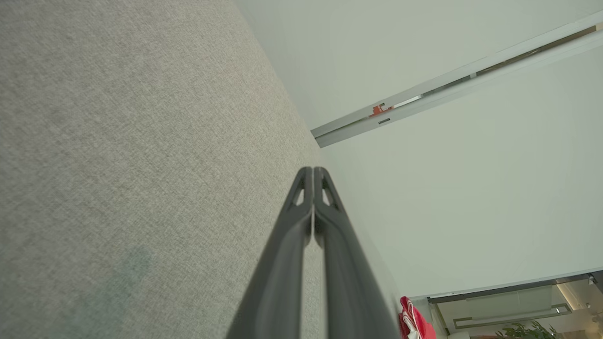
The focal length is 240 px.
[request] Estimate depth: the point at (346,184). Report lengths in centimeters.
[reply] 89.3 centimetres
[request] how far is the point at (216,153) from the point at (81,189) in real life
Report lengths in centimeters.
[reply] 10.0 centimetres
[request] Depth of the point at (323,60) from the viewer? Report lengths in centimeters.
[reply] 66.2 centimetres
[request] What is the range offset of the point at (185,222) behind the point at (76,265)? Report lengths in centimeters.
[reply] 5.3 centimetres
